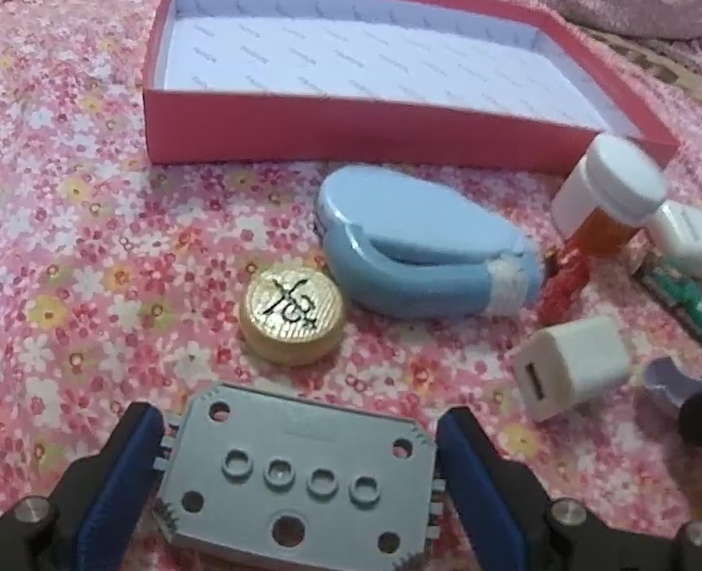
Input: How far does the camera sit from the spot at column 282, row 222? A rough figure will do.
Output: From the lens, the spot at column 282, row 222 is about 18cm away.
Input: How far does the camera sit from the spot at column 10, row 287? A rough figure will do.
Output: From the lens, the spot at column 10, row 287 is about 13cm away.
Input: How far does the camera sit from the grey plate near column 297, row 495? A rough figure will do.
Output: From the lens, the grey plate near column 297, row 495 is about 10cm away.
Input: How far does the camera sit from the spot at column 351, row 197? A rough figure will do.
Output: From the lens, the spot at column 351, row 197 is about 17cm away.
Input: How far does the camera sit from the spot at column 103, row 257? A rough figure will do.
Output: From the lens, the spot at column 103, row 257 is about 15cm away.
Input: How far does the camera sit from the spot at column 609, row 129? A rough figure will do.
Output: From the lens, the spot at column 609, row 129 is about 28cm away.
Input: distance from camera to the spot at column 103, row 34? A rough figure will do.
Output: The camera is separated from the spot at column 103, row 34 by 24cm.
